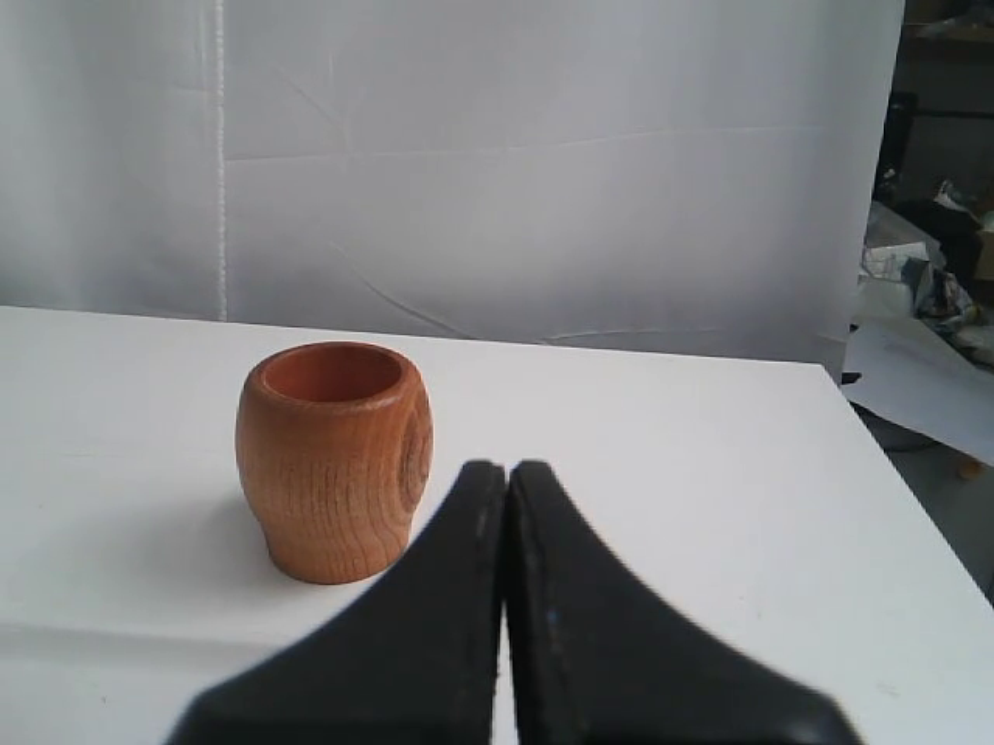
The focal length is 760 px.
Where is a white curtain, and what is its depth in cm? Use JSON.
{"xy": [544, 155], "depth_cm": 77.6}
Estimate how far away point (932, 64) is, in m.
3.011
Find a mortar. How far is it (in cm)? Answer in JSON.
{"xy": [334, 460], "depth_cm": 38.3}
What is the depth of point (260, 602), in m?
0.420
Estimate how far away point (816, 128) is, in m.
0.763
